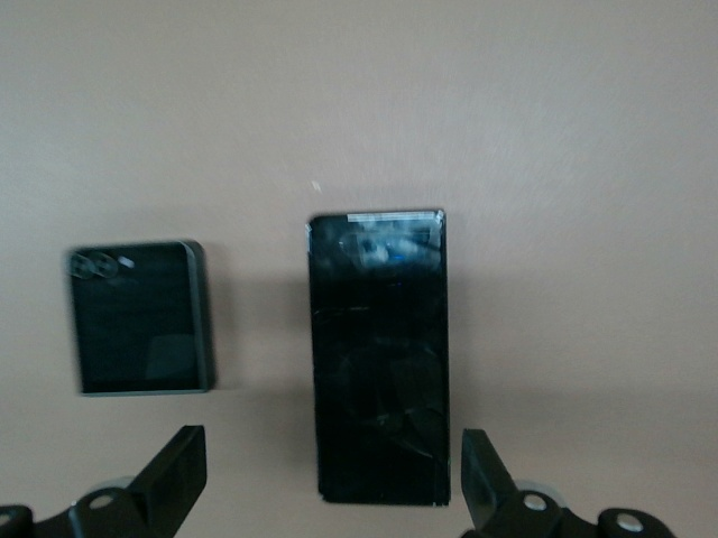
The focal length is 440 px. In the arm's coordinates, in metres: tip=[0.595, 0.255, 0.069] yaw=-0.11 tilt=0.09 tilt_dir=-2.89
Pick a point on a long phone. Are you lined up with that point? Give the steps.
Long phone: at (378, 359)
Where the gripper would land: (353, 379)
Error right in the image ~ 0.014 m
Error up in the image ~ 0.011 m
Image right, in the arm's axes = (cos(yaw), sin(yaw)) = (cos(-0.11), sin(-0.11)) = (0.994, -0.110)
Image up, in the arm's axes = (-sin(yaw), cos(yaw)) = (0.110, 0.994)
Move = error right * image right + error up * image up = 0.014 * (0.994, -0.110) + 0.011 * (0.110, 0.994) = (0.015, 0.009) m
Target = tip + move = (0.595, 0.255) + (0.015, 0.009) = (0.610, 0.264) m
Length of the move = sqrt(0.015**2 + 0.009**2) = 0.017 m
Lined up (within 0.02 m)? 0.017 < 0.02, so yes
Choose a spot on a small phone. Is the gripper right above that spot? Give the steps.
Small phone: at (140, 319)
Where the gripper would land: (353, 379)
Error right in the image ~ -0.114 m
Error up in the image ~ 0.031 m
Image right, in the arm's axes = (cos(yaw), sin(yaw)) = (cos(-0.11), sin(-0.11)) = (0.994, -0.110)
Image up, in the arm's axes = (-sin(yaw), cos(yaw)) = (0.110, 0.994)
Move = error right * image right + error up * image up = -0.114 * (0.994, -0.110) + 0.031 * (0.110, 0.994) = (-0.110, 0.043) m
Target = tip + move = (0.595, 0.255) + (-0.110, 0.043) = (0.485, 0.298) m
Length of the move = sqrt((-0.110)**2 + 0.043**2) = 0.118 m
Lined up (within 0.02 m)? 0.118 >= 0.02, so no
